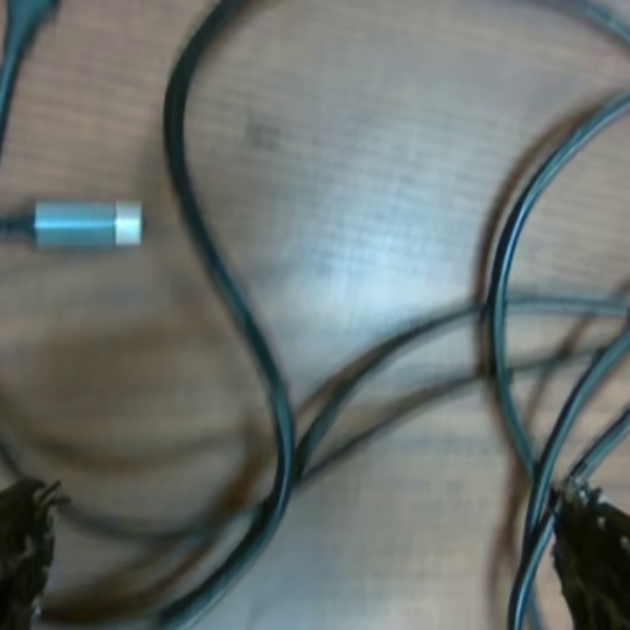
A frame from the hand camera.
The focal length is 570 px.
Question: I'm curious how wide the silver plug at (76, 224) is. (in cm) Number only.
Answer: 1.3

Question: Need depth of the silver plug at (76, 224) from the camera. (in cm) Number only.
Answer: 16.4

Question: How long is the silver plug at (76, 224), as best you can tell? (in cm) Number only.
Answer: 3.1

